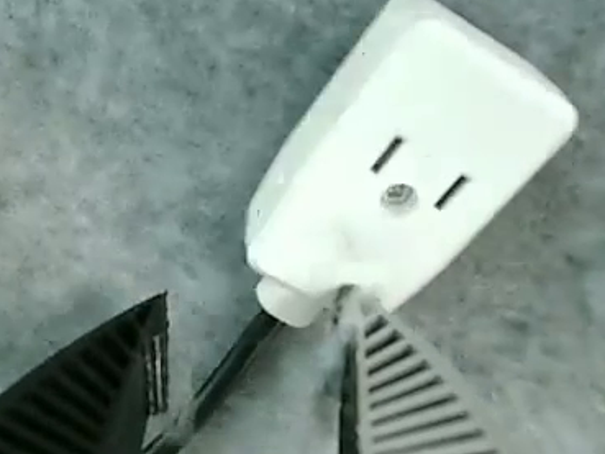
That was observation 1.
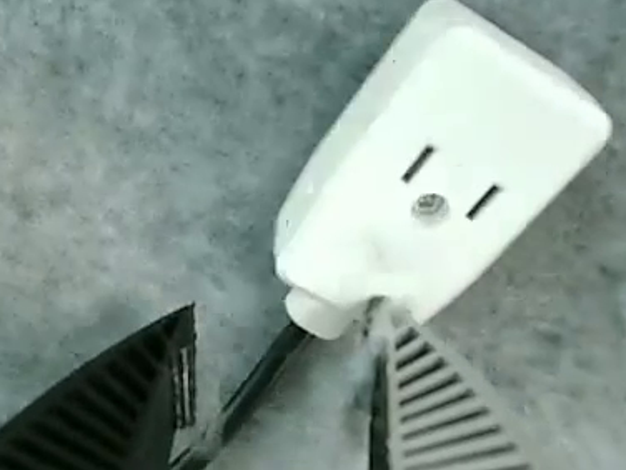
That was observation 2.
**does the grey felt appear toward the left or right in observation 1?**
Left.

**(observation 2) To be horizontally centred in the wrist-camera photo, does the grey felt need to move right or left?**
Right.

